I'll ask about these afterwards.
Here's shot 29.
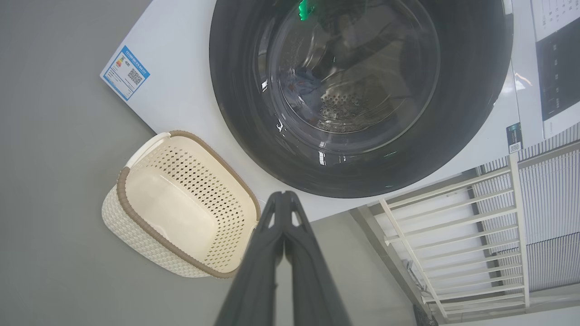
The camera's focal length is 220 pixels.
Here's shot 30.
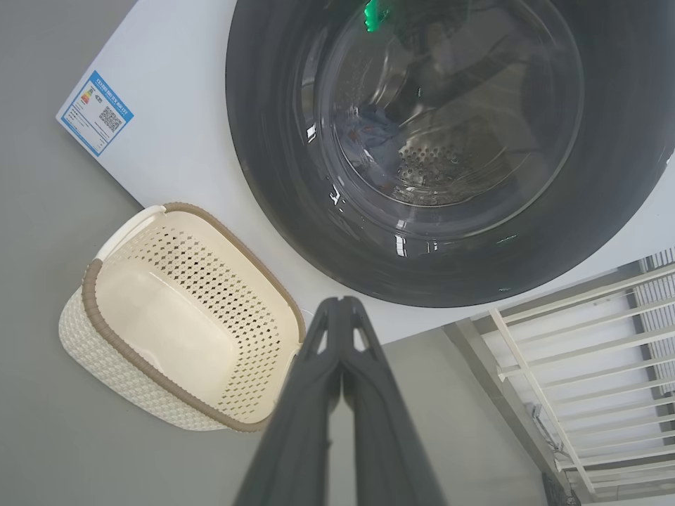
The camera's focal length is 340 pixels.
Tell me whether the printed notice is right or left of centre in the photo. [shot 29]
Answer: Left.
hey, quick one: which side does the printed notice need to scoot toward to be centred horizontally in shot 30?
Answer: Right.
